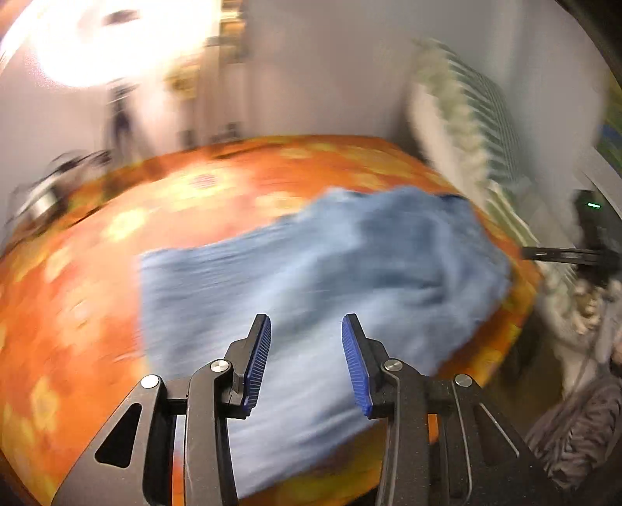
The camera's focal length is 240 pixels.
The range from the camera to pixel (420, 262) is 10 in.
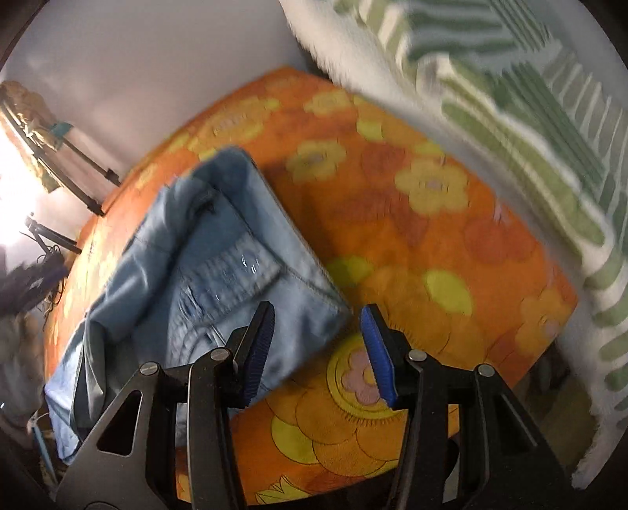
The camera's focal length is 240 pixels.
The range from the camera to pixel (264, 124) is 12 in.
